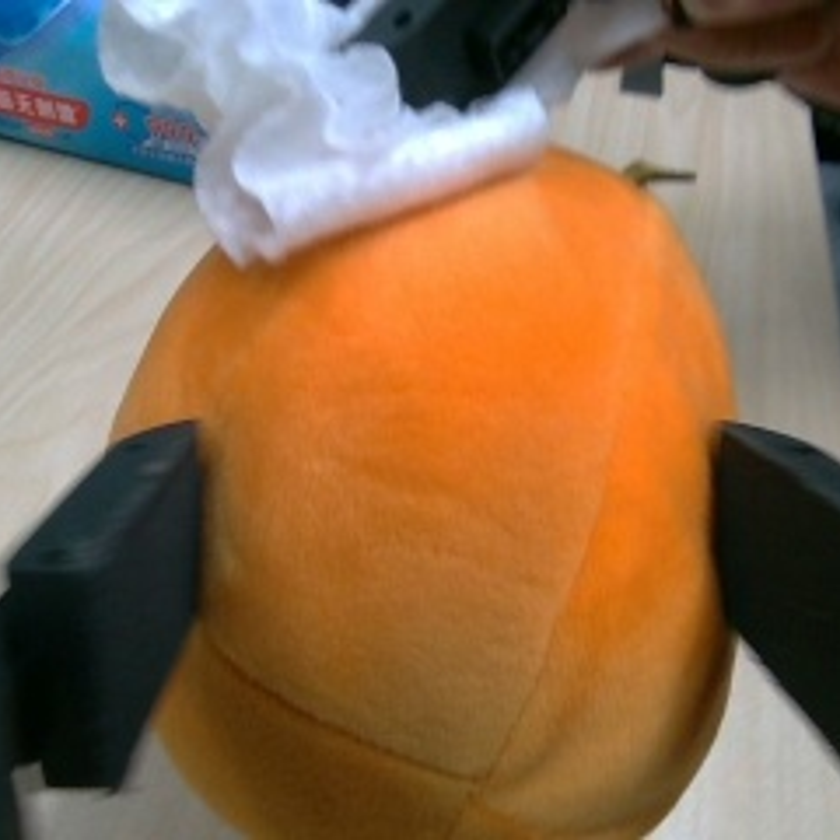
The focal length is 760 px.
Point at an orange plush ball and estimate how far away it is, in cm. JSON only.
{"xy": [453, 379], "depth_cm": 8.2}
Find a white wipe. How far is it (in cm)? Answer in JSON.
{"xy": [323, 159], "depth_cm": 9.7}
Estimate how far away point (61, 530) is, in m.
0.068
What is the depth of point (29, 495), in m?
0.214
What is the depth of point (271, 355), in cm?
8.6
